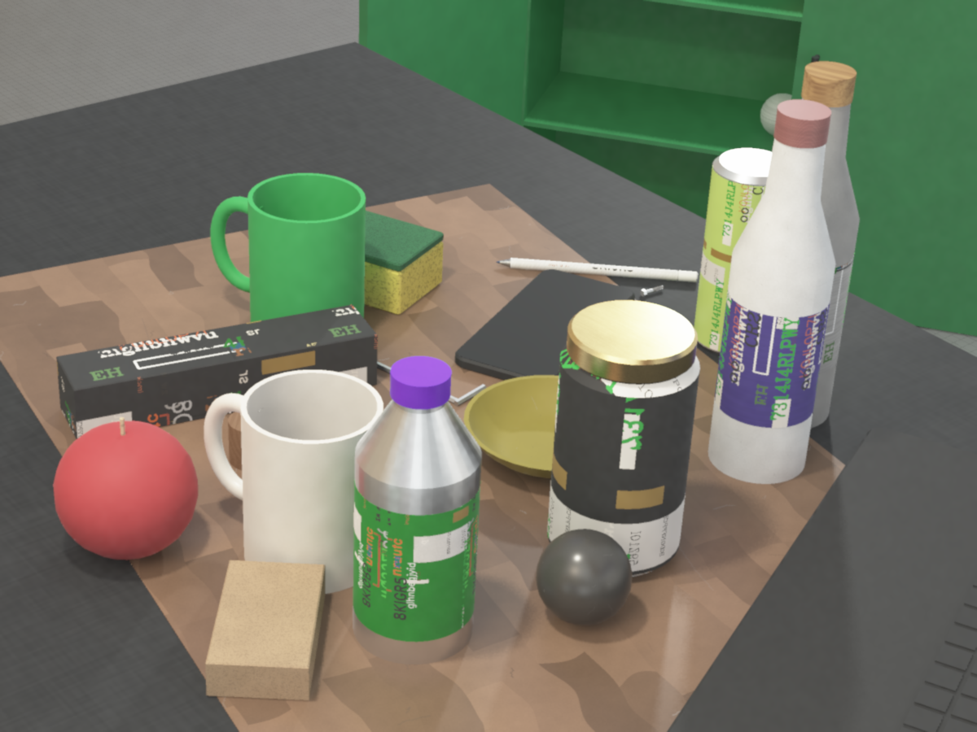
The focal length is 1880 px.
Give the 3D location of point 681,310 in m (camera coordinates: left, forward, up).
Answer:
(-0.136, 1.332, 0.039)

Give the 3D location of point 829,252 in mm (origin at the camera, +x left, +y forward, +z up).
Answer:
(-196, 1084, 65)

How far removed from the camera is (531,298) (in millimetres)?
1318

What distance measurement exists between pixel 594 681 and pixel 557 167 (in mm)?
651

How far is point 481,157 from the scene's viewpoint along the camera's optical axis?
5.077 ft

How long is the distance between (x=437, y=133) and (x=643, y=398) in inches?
25.47

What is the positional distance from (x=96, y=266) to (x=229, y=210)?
145 millimetres

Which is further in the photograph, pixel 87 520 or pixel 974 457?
pixel 974 457

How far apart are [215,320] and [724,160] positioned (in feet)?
1.182

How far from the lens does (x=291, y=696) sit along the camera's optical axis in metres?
0.949

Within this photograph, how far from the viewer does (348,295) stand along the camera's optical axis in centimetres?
123.8

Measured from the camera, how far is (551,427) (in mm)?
1180

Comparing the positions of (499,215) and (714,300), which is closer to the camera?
(714,300)

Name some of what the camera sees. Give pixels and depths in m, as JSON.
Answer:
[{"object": "phone", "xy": [534, 326], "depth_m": 1.284}, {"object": "pen", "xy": [601, 269], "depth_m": 1.368}]

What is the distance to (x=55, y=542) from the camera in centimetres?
105.8

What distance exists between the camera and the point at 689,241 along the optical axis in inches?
56.26

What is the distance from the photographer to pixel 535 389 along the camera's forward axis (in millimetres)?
1195

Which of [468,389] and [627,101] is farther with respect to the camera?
[627,101]
